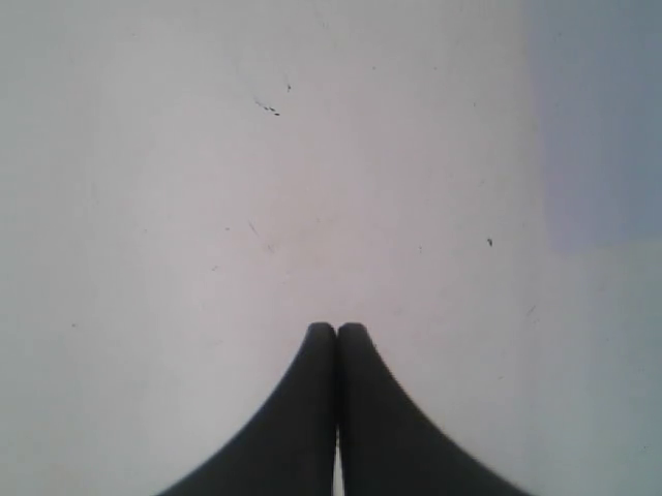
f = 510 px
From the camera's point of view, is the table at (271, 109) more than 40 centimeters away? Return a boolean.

False

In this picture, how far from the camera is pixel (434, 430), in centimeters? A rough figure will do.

8

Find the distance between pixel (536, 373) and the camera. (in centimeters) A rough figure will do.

32

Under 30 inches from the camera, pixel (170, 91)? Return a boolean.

True

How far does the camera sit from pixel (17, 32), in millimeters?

293

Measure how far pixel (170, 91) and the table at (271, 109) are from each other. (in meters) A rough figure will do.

0.06

